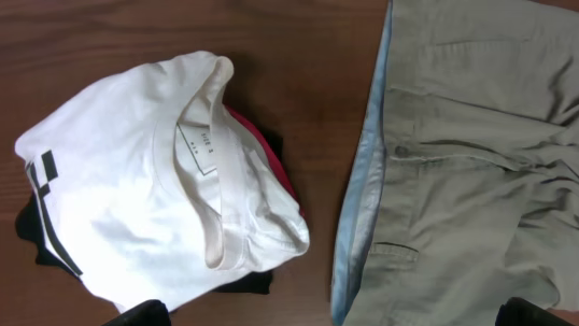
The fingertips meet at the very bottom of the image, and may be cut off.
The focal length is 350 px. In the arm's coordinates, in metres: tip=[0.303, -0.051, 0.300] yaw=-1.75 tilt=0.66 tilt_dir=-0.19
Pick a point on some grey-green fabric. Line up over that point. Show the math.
Grey-green fabric: pixel (527, 214)
Where the gripper would land: (329, 278)
Offset right in the image ≈ 0.231 m
Offset up in the image ≈ 0.075 m
Image right, in the arm's axes = (cos(yaw), sin(yaw)) = (cos(-1.75), sin(-1.75)) = (-0.178, -0.984)
Image up, in the arm's axes = (-sin(yaw), cos(yaw)) = (0.984, -0.178)
Move = offset right × image right + offset up × image up = 0.231 × (-0.178, -0.984) + 0.075 × (0.984, -0.178) = (0.033, -0.241) m
New position = tip + move = (0.303, -0.051) + (0.033, -0.241) = (0.336, -0.292) m
Length of the move = √(0.033² + (-0.241)²) = 0.243 m
Lined up already (within 0.02 m)? 0.243 ≥ 0.02, so no
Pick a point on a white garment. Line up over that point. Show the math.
White garment: pixel (171, 210)
Where the gripper would land: (329, 278)
Offset right in the image ≈ -0.126 m
Offset up in the image ≈ 0.055 m
Image right, in the arm's axes = (cos(yaw), sin(yaw)) = (cos(-1.75), sin(-1.75)) = (-0.178, -0.984)
Image up, in the arm's axes = (-sin(yaw), cos(yaw)) = (0.984, -0.178)
Move = offset right × image right + offset up × image up = -0.126 × (-0.178, -0.984) + 0.055 × (0.984, -0.178) = (0.077, 0.114) m
New position = tip + move = (0.303, -0.051) + (0.077, 0.114) = (0.380, 0.063) m
Length of the move = √(0.077² + 0.114²) = 0.138 m
Lined up already (within 0.02 m)? 0.138 ≥ 0.02, so no
